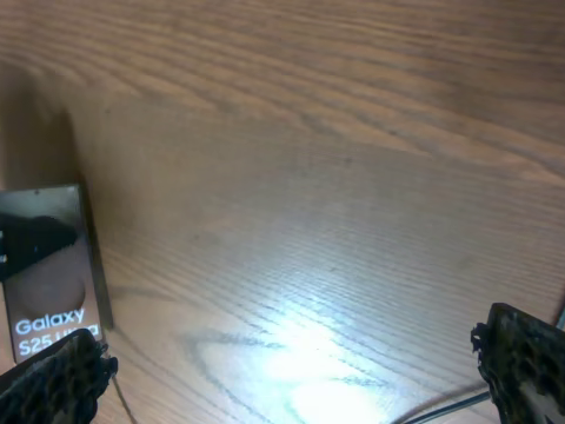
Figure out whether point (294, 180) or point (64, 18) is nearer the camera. point (294, 180)
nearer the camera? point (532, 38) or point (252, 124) point (532, 38)
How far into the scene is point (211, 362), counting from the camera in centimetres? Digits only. 35.2
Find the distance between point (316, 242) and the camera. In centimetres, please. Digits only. 31.6
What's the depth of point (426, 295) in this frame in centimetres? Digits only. 28.9
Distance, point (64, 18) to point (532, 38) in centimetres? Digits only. 43.7
